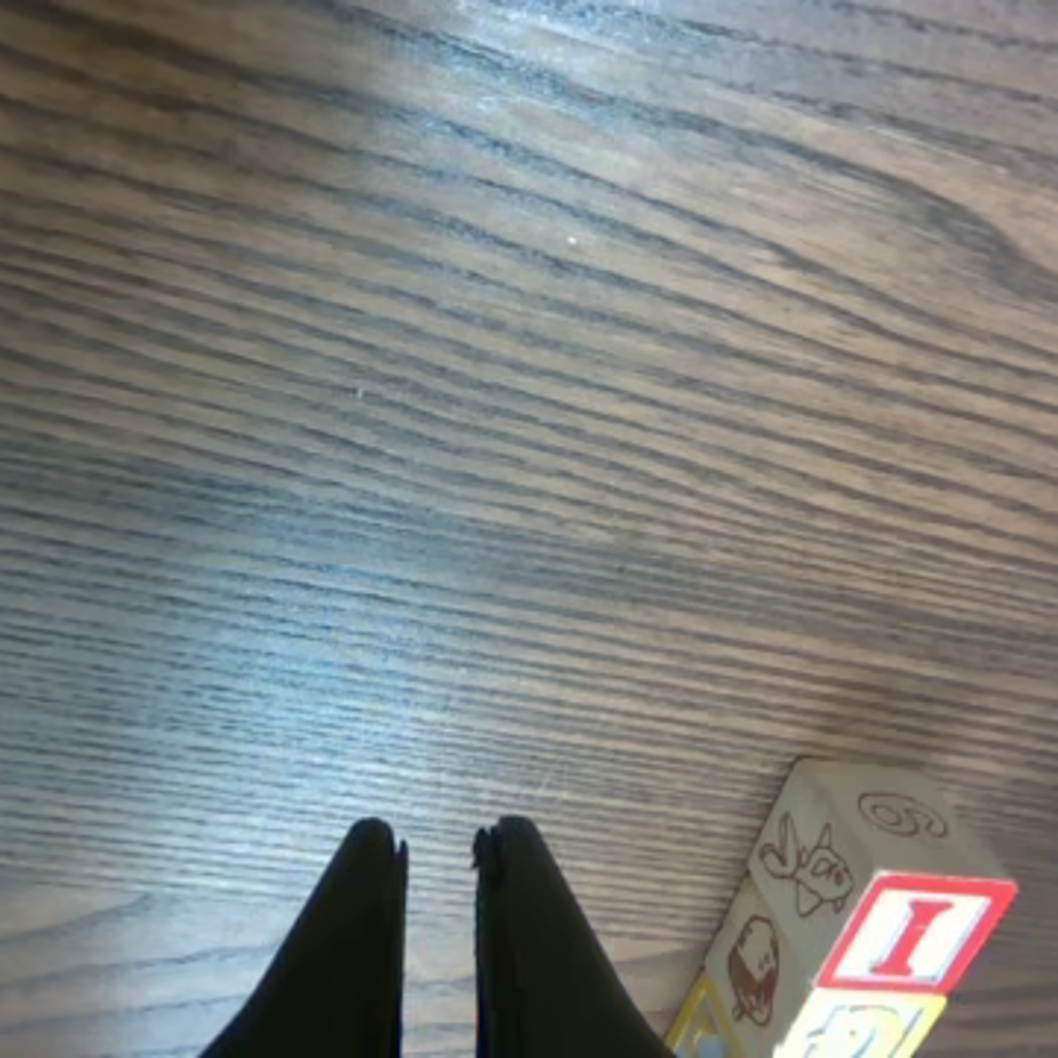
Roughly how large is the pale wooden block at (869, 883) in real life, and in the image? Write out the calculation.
Physical size ≈ 4.3 cm
Edges: (811, 972), (933, 788)
Size in pixels = sqrt((933 - 811)^2 + (972 - 788)^2) = 221 px
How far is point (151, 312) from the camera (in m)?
0.137
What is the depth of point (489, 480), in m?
0.155
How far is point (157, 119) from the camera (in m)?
0.126
